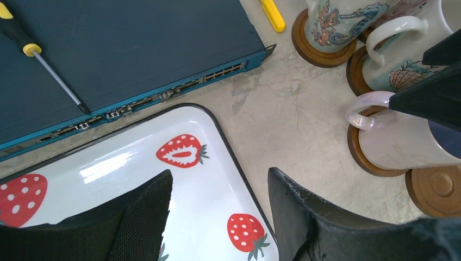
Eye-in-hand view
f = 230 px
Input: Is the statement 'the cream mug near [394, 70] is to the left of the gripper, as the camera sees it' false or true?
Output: False
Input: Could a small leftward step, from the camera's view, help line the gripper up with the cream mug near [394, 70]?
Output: No
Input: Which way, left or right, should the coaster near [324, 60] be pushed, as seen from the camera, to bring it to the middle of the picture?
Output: Left
